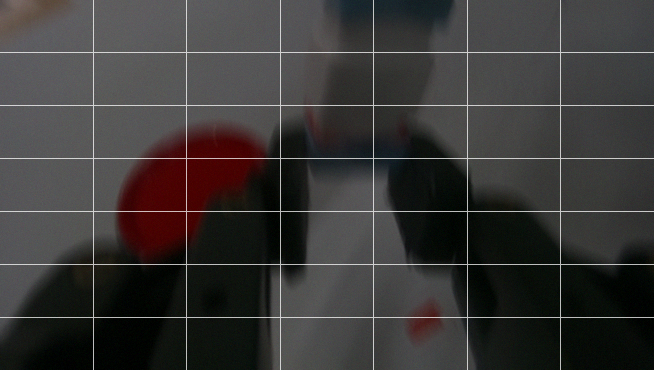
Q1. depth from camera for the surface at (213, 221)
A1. 6.8 centimeters

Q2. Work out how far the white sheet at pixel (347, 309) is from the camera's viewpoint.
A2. 13.6 centimeters

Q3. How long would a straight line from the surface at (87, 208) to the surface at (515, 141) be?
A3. 23.1 centimeters

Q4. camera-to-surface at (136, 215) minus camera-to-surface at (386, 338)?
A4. 2.8 centimeters

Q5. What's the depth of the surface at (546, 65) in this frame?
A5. 21.1 centimeters

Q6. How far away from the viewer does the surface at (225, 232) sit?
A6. 6.6 centimeters

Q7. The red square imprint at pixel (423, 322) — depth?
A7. 13.0 centimeters

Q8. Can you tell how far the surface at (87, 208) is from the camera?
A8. 17.6 centimeters

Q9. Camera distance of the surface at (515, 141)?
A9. 17.8 centimeters

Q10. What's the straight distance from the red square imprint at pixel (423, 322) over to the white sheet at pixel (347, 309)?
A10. 3.0 centimeters

